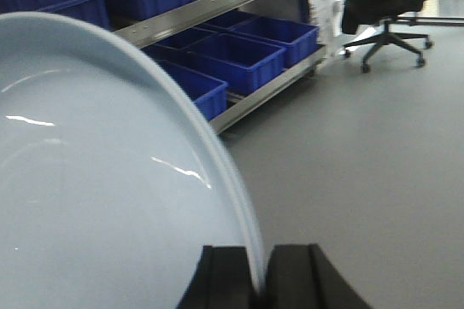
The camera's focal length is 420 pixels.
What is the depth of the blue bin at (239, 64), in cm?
223.7
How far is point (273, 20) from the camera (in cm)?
252.7
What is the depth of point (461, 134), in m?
1.928
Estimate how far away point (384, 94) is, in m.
2.401
